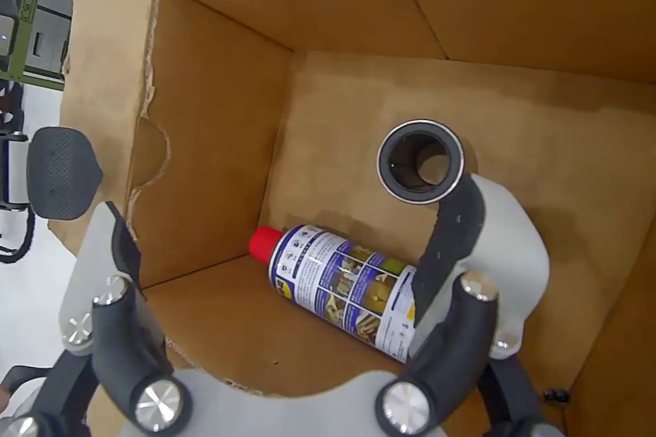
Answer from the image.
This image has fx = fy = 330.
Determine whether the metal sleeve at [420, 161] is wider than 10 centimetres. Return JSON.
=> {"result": false}
